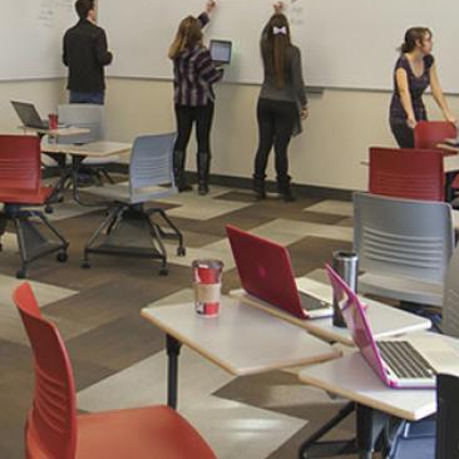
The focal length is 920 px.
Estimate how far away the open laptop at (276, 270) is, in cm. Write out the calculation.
Endpoints: (225, 227), (331, 316)
Actual size ≈ 41.6 cm
Size in pixels = √((331 − 225)² + (316 − 227)²) = 138 px
Distance = focal length × actual size / size in pixels = 920 × 41.6 / 138 = 277.3 cm
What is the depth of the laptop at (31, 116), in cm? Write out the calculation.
Endpoints: (11, 100), (48, 127)
Actual size ≈ 36.3 cm
Size in pixels = √((48 − 11)² + (127 − 100)²) = 46 px
Distance = focal length × actual size / size in pixels = 920 × 36.3 / 46 = 726.0 cm
